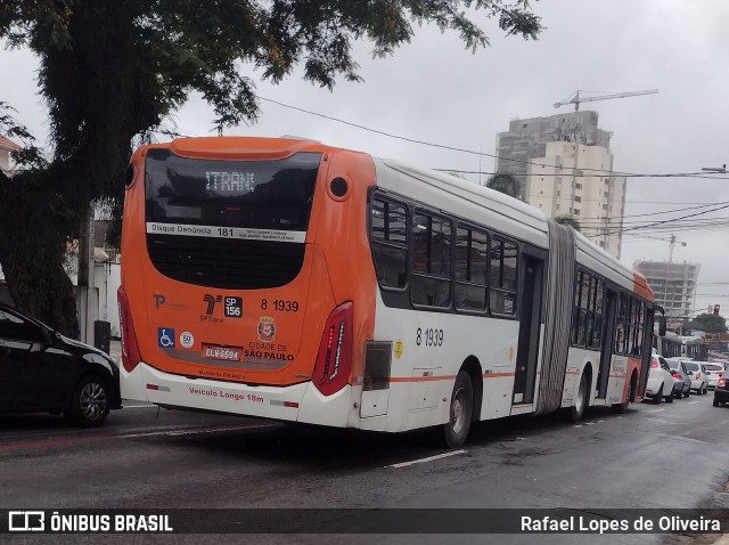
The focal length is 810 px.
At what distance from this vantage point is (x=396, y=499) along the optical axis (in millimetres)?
7383

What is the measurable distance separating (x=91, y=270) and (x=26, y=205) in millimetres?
5741

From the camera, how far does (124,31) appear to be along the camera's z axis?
1228 centimetres

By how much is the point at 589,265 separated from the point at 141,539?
1188cm

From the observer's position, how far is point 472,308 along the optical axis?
10.5m

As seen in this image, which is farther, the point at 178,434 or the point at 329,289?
the point at 178,434

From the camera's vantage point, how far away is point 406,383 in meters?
8.80

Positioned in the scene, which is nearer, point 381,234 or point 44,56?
point 381,234

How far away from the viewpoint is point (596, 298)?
16.3 metres

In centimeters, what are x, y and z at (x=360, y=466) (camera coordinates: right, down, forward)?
(-4, 212, 888)

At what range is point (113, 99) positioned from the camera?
1306 cm

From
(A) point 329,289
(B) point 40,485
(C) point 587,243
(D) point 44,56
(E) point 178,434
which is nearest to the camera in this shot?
(B) point 40,485

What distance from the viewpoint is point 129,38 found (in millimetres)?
12391

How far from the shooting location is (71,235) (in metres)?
13.8

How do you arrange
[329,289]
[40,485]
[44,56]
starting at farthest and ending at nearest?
[44,56] → [329,289] → [40,485]

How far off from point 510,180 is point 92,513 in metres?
32.8

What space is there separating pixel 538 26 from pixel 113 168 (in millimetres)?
7613

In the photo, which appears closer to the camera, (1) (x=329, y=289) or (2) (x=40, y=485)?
(2) (x=40, y=485)

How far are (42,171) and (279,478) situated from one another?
819 cm

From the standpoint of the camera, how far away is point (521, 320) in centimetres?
1230

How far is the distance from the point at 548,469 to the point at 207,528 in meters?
5.49

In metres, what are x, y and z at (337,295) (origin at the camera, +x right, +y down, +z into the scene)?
(-0.26, 0.23, 7.96)

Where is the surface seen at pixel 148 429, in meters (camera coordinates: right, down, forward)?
(-2.78, 2.01, 10.45)
